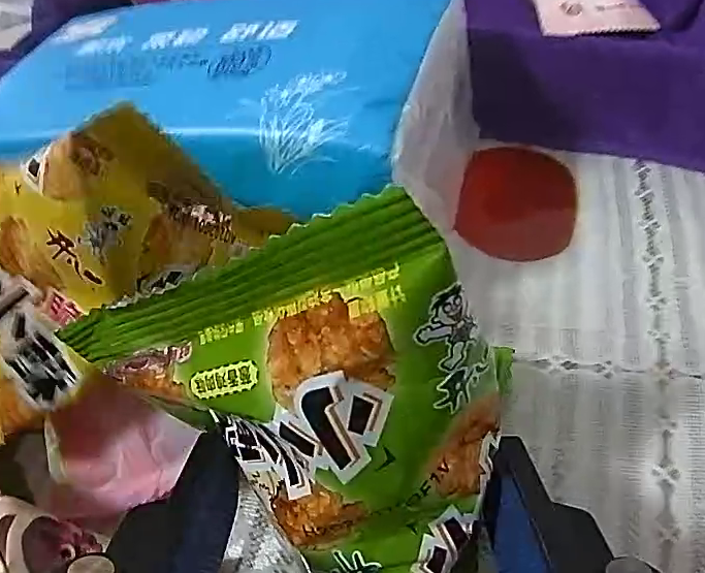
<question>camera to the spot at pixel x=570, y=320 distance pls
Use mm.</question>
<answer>155</answer>
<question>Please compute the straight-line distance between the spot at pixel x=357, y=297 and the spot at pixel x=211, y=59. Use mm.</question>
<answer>103</answer>
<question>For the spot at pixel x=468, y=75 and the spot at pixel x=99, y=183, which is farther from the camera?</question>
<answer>spot at pixel x=468, y=75</answer>
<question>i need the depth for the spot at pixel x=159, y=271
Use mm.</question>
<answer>105</answer>
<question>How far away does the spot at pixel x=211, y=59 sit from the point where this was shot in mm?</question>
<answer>156</answer>
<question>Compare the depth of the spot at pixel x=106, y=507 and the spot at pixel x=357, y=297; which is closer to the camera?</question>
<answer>spot at pixel x=357, y=297</answer>
